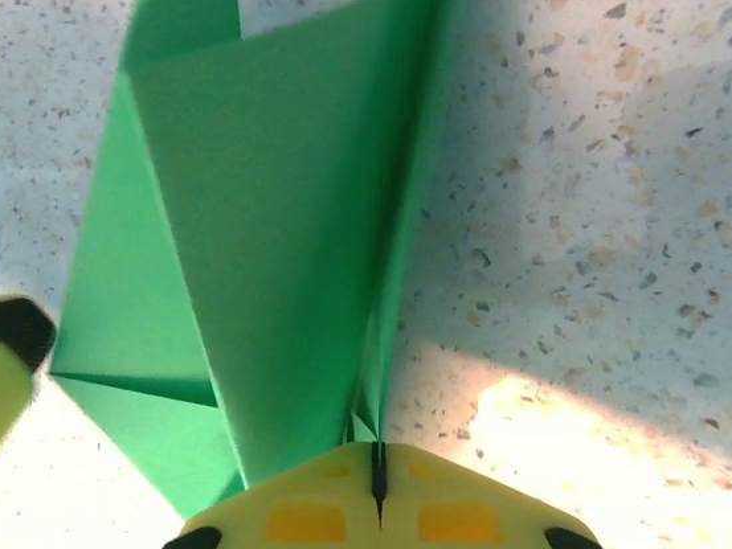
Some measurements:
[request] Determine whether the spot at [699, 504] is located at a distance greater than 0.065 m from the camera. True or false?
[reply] True
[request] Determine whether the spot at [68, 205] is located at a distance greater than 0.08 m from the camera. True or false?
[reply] True
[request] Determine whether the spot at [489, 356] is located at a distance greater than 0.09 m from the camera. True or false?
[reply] True
